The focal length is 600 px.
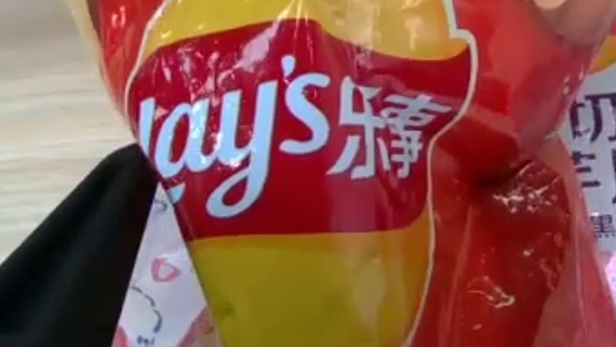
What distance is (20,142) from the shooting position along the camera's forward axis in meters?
0.392

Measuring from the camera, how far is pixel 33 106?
405 millimetres

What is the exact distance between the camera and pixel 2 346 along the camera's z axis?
0.076 metres

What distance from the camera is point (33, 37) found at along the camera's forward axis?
44.0 centimetres

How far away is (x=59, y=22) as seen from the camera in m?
0.438

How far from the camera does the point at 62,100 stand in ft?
1.309
